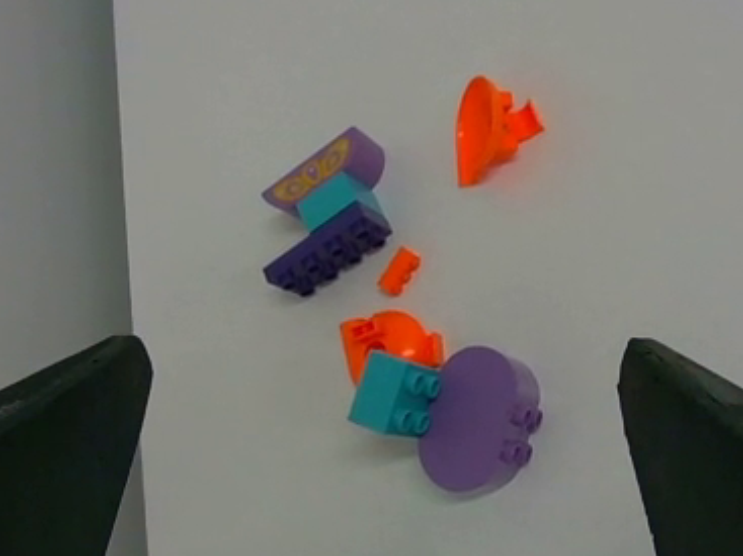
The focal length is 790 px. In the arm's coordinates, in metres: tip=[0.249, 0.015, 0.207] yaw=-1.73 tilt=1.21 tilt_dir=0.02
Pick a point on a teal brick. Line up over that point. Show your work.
Teal brick: pixel (397, 389)
Where the gripper would land: (628, 435)
Offset right in the image ≈ -0.079 m
Offset up in the image ≈ 0.019 m
Image right, in the arm's axes = (cos(yaw), sin(yaw)) = (cos(-1.73), sin(-1.73)) = (-0.159, -0.987)
Image up, in the arm's axes = (-sin(yaw), cos(yaw)) = (0.987, -0.159)
Move = offset right × image right + offset up × image up = -0.079 × (-0.159, -0.987) + 0.019 × (0.987, -0.159) = (0.031, 0.075) m
Goal = tip + move = (0.249, 0.015) + (0.031, 0.075) = (0.280, 0.090) m
Distance to move = √(0.031² + 0.075²) = 0.081 m
Already lined up (within 0.02 m)? 0.081 ≥ 0.02, so no
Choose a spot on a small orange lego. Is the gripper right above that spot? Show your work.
Small orange lego: pixel (492, 130)
Where the gripper would land: (628, 435)
Offset right in the image ≈ -0.049 m
Offset up in the image ≈ 0.148 m
Image right, in the arm's axes = (cos(yaw), sin(yaw)) = (cos(-1.73), sin(-1.73)) = (-0.159, -0.987)
Image up, in the arm's axes = (-sin(yaw), cos(yaw)) = (0.987, -0.159)
Move = offset right × image right + offset up × image up = -0.049 × (-0.159, -0.987) + 0.148 × (0.987, -0.159) = (0.154, 0.025) m
Goal = tip + move = (0.249, 0.015) + (0.154, 0.025) = (0.403, 0.040) m
Distance to move = √(0.154² + 0.025²) = 0.156 m
Lined up (within 0.02 m)? 0.156 ≥ 0.02, so no
